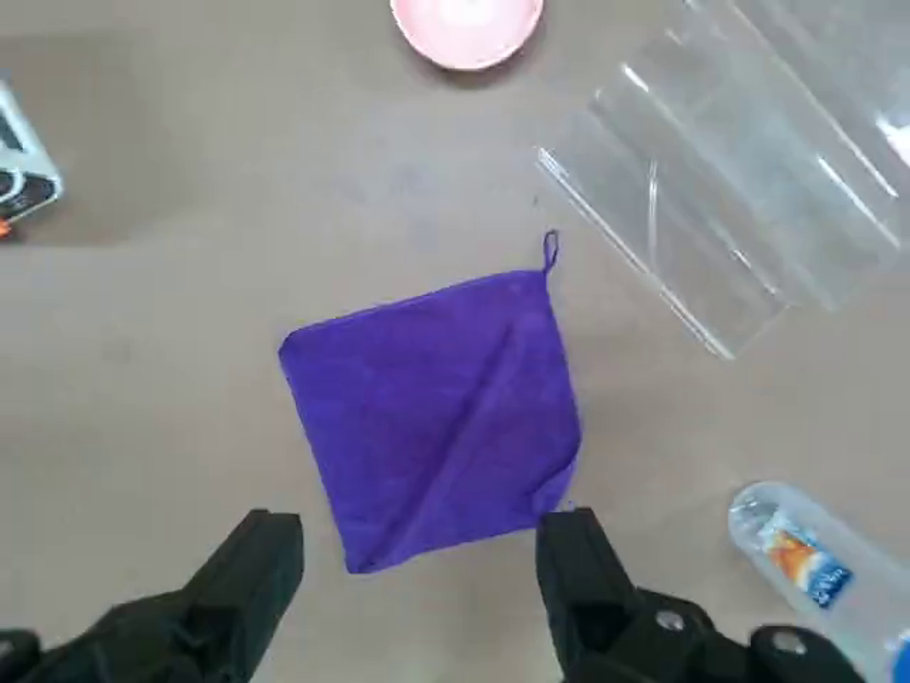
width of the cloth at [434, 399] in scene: 290 mm
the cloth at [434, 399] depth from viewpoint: 593 mm
